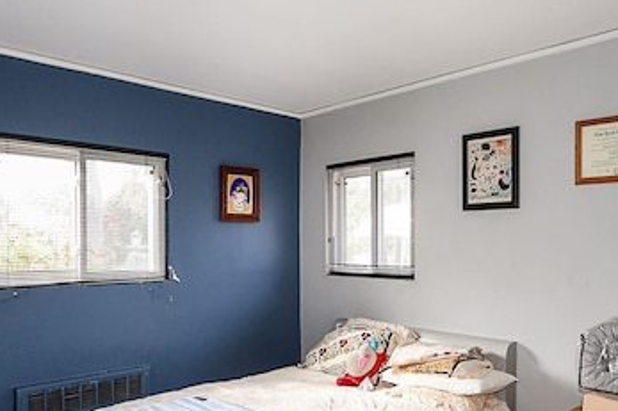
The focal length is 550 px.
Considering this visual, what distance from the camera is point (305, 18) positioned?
2.93m

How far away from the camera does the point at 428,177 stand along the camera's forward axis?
3.93m

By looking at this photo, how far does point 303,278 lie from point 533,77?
2.41 metres

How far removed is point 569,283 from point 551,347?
1.30ft

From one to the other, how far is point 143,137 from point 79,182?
55 cm

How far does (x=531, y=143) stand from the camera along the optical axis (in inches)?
134

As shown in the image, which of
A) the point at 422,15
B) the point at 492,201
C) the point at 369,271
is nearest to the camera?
the point at 422,15

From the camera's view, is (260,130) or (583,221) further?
(260,130)

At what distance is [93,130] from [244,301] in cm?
170

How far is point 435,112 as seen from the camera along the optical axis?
3929 millimetres

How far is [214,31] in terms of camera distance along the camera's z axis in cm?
309

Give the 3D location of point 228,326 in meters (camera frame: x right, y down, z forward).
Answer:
(-0.63, 0.96, 4.26)

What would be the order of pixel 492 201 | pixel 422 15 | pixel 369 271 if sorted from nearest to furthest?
1. pixel 422 15
2. pixel 492 201
3. pixel 369 271

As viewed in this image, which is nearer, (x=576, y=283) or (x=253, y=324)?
(x=576, y=283)

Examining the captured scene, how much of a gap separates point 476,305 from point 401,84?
1.64 m

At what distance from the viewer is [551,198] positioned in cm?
329

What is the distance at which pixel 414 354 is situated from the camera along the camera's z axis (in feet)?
10.5

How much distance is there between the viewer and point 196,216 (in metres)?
4.16

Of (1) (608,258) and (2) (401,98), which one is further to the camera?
(2) (401,98)

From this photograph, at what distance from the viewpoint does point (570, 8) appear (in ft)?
9.23

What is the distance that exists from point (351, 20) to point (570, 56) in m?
1.32

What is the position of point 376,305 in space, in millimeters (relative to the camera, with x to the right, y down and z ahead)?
(522, 778, 4186)

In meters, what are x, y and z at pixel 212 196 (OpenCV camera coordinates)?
(-0.74, -0.05, 4.27)
